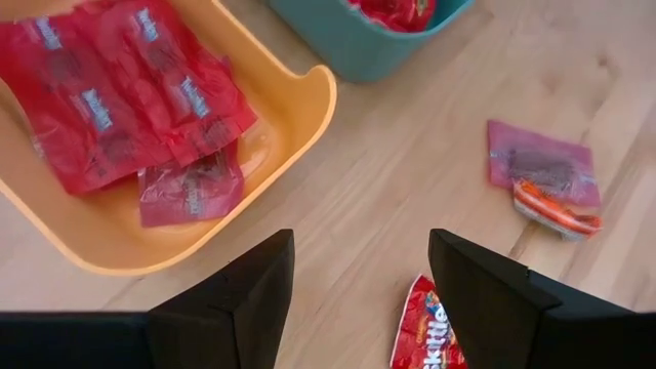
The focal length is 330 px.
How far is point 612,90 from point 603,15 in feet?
0.305

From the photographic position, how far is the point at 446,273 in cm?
9.1

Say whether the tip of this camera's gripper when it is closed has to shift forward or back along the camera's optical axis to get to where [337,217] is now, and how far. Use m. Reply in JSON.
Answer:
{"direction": "forward", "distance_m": 0.130}

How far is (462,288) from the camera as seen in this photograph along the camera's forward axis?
0.269 ft

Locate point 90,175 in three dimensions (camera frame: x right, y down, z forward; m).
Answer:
(-0.128, -0.007, 0.176)

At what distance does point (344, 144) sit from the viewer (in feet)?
0.831

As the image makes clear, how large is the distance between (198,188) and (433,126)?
0.620 feet

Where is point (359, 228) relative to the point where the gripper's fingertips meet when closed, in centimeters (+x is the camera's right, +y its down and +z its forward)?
(1.1, 1.0, 13.2)

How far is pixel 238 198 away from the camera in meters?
0.215

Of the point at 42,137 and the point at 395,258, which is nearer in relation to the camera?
the point at 42,137

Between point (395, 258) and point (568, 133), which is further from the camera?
point (568, 133)

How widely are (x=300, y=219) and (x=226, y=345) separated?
17.2cm

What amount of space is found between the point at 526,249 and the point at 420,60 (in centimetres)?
18.3

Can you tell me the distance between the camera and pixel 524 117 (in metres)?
0.304

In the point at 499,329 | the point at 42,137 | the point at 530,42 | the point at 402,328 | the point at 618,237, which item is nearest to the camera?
the point at 499,329

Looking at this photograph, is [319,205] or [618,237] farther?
[618,237]

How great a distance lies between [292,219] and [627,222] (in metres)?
0.314

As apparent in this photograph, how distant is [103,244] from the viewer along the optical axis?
15.3 centimetres

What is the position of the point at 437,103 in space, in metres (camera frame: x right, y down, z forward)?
(0.091, -0.073, 0.283)

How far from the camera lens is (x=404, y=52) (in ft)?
0.709

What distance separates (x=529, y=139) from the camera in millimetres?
299

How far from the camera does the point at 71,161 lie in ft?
0.574

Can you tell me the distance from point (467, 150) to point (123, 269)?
25.7cm

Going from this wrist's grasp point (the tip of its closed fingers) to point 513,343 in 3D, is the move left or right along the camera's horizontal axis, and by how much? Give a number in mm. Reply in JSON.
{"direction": "right", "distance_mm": 25}

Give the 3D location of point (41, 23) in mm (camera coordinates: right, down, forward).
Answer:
(-167, -95, 190)

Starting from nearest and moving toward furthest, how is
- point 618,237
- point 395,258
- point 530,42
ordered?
point 395,258
point 618,237
point 530,42

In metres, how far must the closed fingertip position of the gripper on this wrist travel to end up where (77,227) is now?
0.131
